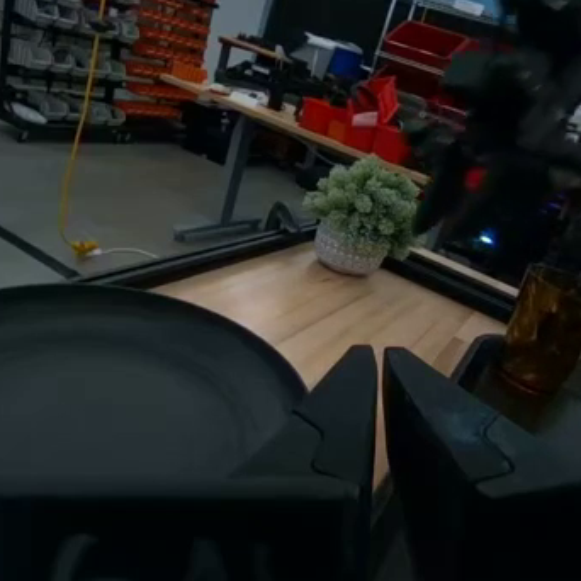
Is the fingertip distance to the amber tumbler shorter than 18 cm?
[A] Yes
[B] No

[B] No

